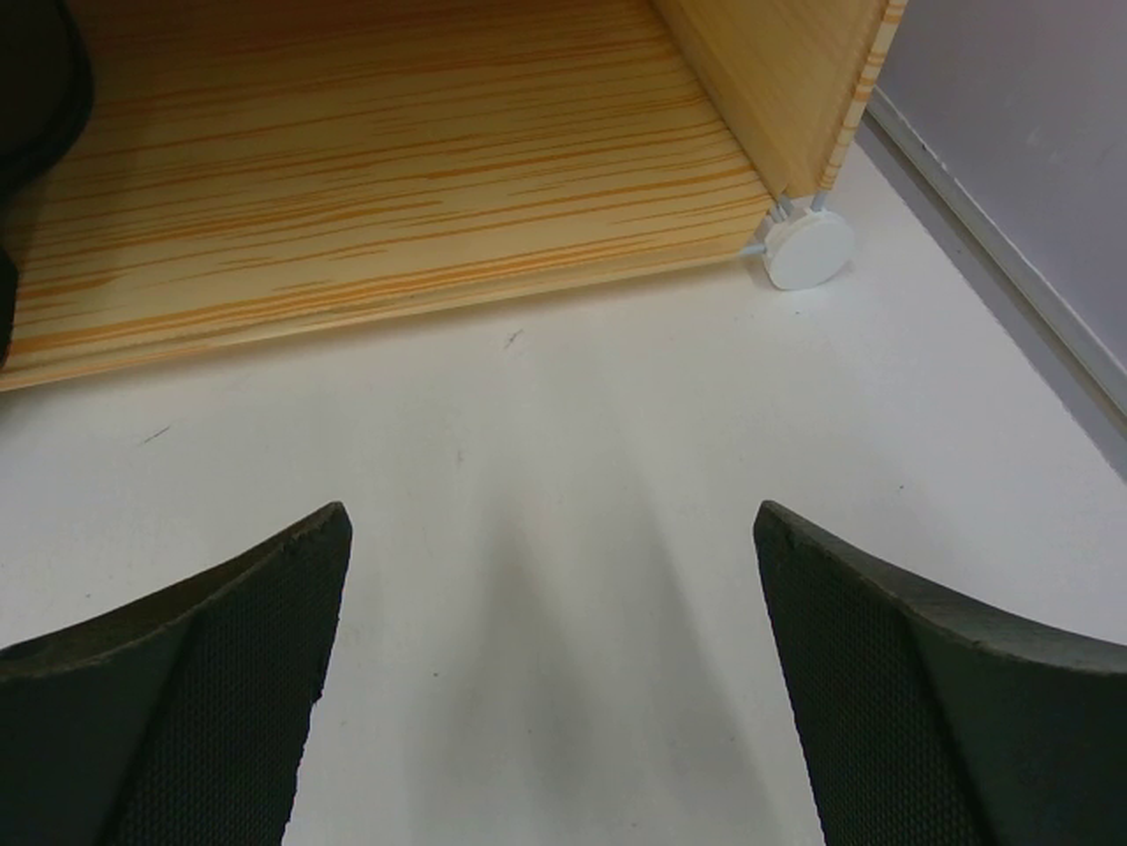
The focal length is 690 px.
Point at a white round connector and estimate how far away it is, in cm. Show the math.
Location: (809, 247)
Endpoints: (772, 213), (836, 274)
Size in the image = sqrt((836 - 772)^2 + (274 - 213)^2) = 88 px
Physical size: about 3.7 cm
Depth = focal length * physical size / size in the image = 690 * 3.7 / 88 = 29.0 cm
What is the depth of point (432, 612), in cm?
21.2
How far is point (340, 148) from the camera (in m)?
0.310
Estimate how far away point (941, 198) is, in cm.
35.7
